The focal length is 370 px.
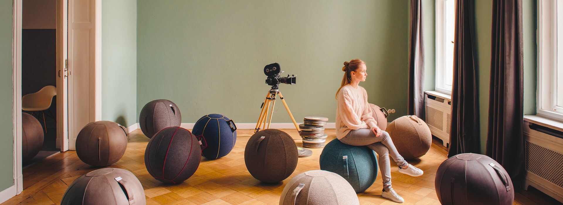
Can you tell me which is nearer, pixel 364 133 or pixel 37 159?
pixel 364 133

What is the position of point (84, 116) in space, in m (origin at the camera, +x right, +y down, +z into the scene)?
(-2.37, 0.16, 4.47)

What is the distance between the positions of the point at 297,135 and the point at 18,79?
355 cm

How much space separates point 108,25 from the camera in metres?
4.83

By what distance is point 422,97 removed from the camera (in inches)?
209

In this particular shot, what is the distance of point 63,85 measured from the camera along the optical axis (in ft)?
14.1

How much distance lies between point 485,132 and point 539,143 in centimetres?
83

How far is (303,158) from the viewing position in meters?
4.18

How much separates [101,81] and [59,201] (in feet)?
7.51

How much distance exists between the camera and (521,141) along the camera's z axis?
3018mm

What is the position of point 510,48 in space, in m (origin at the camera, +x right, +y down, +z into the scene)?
(1.89, -0.44, 3.07)

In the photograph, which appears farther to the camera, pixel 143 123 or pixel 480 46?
pixel 143 123

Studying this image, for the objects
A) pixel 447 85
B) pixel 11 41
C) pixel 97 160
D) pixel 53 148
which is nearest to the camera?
pixel 11 41

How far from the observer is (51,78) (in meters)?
5.86

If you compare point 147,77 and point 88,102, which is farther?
point 147,77

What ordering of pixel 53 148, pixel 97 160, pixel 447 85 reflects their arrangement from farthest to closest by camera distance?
pixel 447 85
pixel 53 148
pixel 97 160

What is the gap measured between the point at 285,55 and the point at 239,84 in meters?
0.89

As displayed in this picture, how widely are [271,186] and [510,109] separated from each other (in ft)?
6.78

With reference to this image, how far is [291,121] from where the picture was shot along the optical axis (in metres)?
6.16

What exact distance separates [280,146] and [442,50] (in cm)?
347

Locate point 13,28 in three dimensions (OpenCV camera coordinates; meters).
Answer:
(-2.04, -0.56, 2.83)

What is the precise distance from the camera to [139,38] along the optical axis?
5992 mm

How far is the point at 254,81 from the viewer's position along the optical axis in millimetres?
6113
